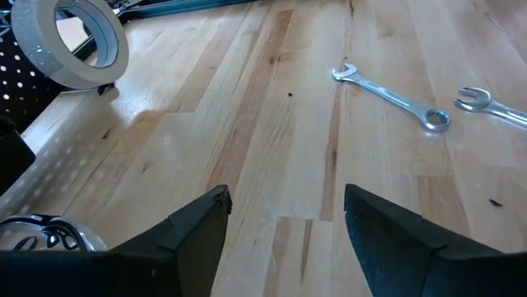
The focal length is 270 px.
### For the pale tape roll at (x=35, y=30), what's the left/right correction for the gripper?
9.4 inches to the left

### Where does the pale tape roll at (x=35, y=30) lie vertically with respect to the gripper's line of approach, according to the wrist camera?
3.1 inches up

### does the tool need to go right to center on the wrench at (x=434, y=118)
Yes

### From the fingertips, how far forward (along the gripper axis) is the pale tape roll at (x=35, y=30)?
Approx. 7.5 inches

### Along the line the hand is pointing, how far ahead of the fingertips does the wrench at (x=434, y=118) lie?
Approx. 5.5 inches

